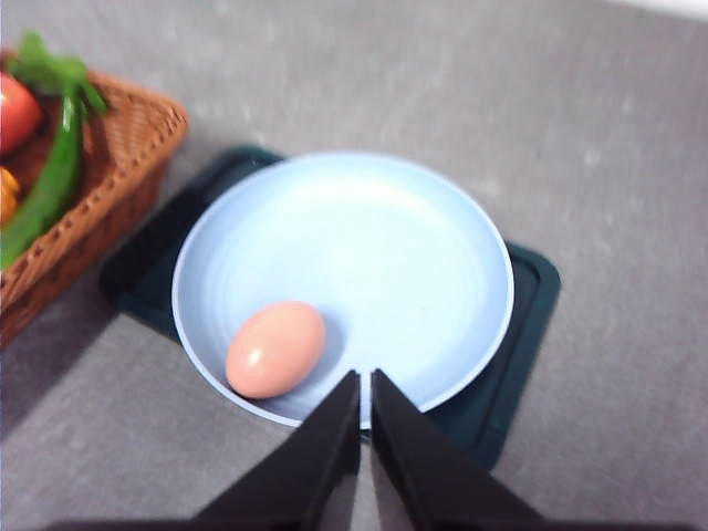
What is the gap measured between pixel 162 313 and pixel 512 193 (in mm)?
261

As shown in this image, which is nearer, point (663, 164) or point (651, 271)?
point (651, 271)

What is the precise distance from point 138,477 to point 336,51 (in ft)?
1.341

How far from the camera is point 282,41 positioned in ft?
1.659

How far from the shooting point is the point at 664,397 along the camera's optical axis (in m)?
0.282

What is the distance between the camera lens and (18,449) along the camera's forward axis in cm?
26.2

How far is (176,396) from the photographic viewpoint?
11.07 inches

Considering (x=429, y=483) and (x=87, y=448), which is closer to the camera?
(x=429, y=483)

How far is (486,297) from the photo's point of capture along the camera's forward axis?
0.981ft

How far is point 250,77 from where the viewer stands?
0.468m

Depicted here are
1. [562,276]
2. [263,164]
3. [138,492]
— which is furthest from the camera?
[263,164]

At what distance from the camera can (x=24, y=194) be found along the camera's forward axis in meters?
0.356

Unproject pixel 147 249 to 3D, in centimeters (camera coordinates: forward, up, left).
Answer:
(33.8, 1.0, 14.5)

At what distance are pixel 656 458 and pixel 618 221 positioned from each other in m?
0.168

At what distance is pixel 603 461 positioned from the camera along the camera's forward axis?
0.855 ft

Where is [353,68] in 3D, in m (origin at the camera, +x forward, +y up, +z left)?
(0.479, 0.187, 0.010)

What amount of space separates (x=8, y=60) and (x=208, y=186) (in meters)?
0.172
